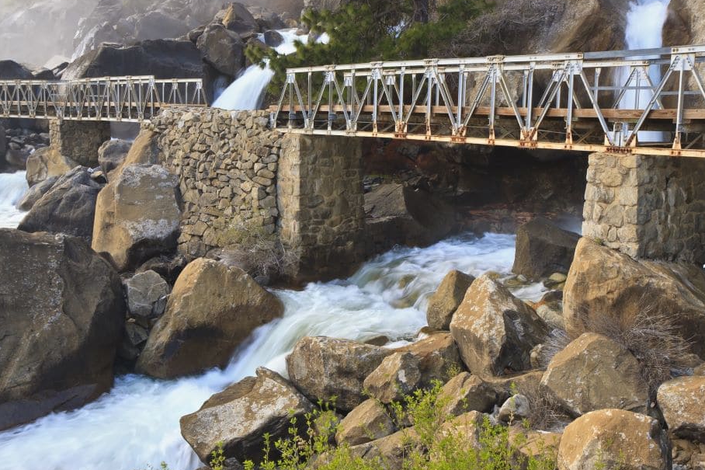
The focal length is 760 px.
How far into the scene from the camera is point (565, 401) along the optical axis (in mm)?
7387

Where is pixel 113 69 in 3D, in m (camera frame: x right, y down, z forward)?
(-10.12, -7.02, 32.26)

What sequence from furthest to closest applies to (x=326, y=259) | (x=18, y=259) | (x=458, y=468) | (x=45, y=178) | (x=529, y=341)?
(x=45, y=178)
(x=326, y=259)
(x=18, y=259)
(x=529, y=341)
(x=458, y=468)

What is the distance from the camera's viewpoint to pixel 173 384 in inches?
452

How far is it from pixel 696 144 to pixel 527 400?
642cm

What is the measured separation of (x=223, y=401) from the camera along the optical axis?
952cm

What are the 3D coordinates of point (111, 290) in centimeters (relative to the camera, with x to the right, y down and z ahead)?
(-372, 86, 1178)

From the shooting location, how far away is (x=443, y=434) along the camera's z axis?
643cm

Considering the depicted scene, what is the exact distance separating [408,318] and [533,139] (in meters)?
3.75

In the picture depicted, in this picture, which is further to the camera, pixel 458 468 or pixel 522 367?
pixel 522 367

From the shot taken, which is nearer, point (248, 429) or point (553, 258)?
point (248, 429)

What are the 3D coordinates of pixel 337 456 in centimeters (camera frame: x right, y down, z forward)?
(-10, 146, 503)

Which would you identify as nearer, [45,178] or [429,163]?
[429,163]

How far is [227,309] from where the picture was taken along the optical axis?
12129 mm

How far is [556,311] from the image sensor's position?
33.8 ft

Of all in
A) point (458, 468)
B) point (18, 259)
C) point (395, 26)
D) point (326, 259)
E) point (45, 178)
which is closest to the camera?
point (458, 468)

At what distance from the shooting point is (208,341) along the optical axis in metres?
11.9

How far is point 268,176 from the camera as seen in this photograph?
16168 millimetres

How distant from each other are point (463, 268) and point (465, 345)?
5.57 metres

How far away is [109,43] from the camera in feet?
108

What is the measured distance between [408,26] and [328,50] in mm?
2223

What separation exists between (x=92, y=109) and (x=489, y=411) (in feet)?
81.1

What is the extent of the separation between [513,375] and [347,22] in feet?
33.6
